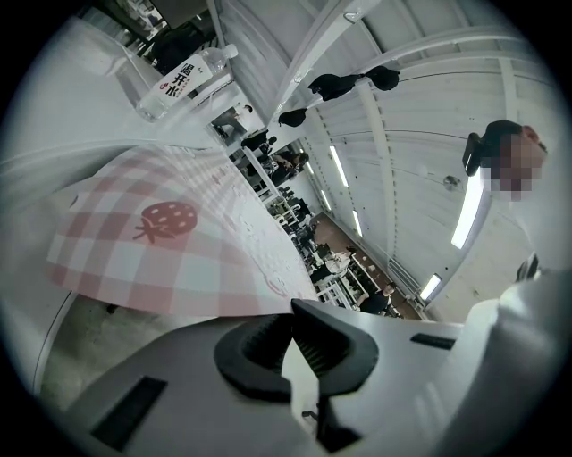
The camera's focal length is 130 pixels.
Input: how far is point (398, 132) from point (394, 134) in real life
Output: 0.06m
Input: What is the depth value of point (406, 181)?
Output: 1.57m
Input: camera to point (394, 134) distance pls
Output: 1.29m
